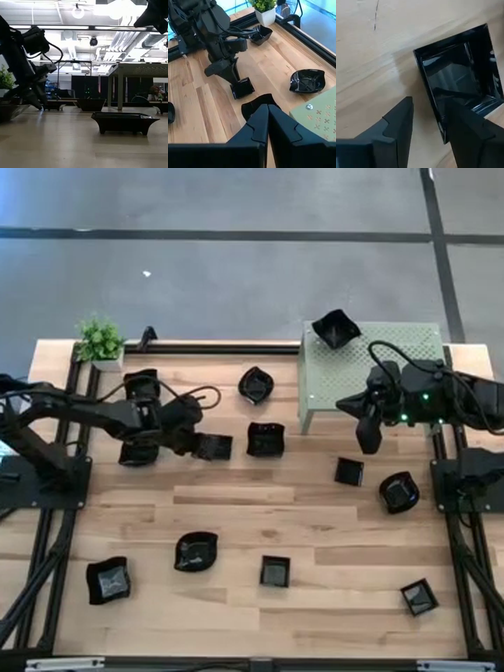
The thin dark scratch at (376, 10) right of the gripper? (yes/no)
No.
